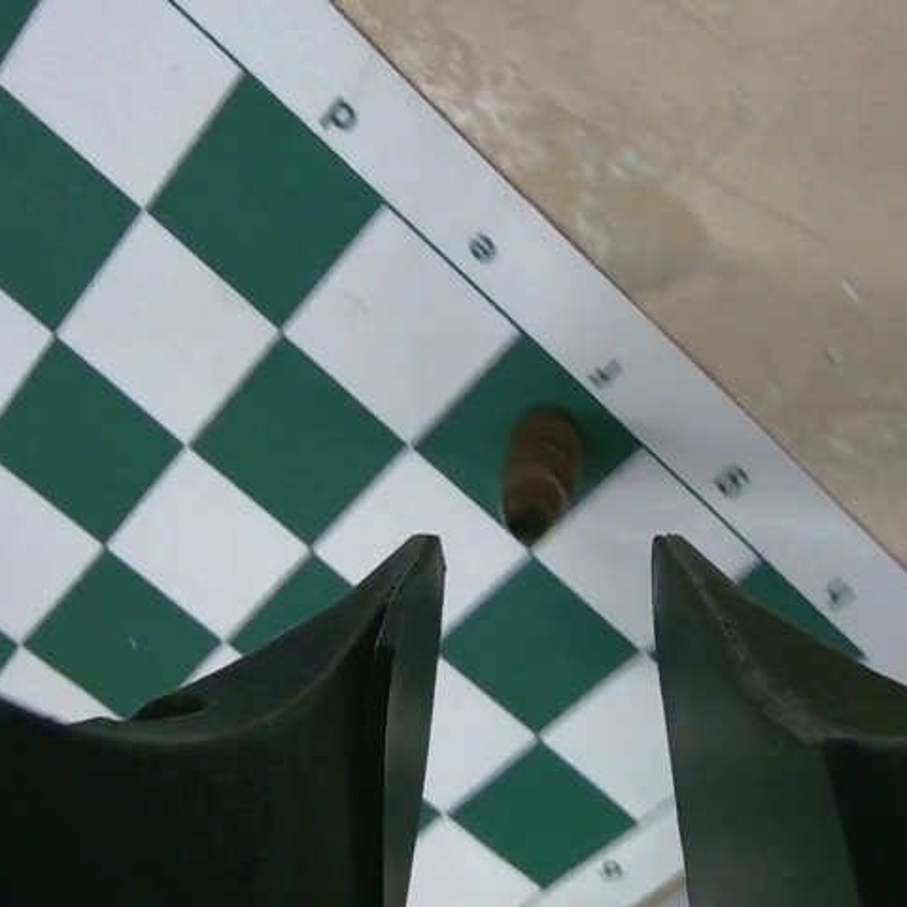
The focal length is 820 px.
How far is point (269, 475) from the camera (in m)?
0.19
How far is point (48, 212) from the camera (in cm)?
17.1
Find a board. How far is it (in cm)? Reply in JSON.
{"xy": [165, 310], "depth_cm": 17.7}
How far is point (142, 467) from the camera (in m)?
0.19
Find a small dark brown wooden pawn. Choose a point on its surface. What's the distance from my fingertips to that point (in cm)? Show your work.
Where the fingertips would meet: at (547, 550), depth ≈ 15.0 cm
Small dark brown wooden pawn: at (548, 444), depth ≈ 16.3 cm
Ahead = object depth − fingertip depth = 16.3 − 15.0 = 1.3 cm
Right of the fingertips ≈ 0.0 cm
Down from the fingertips ≈ -2.0 cm
Total distance = √(ahead² + right² + down²) = √(1.3² + 0.0² + (-2.0)²) = 2.4 cm
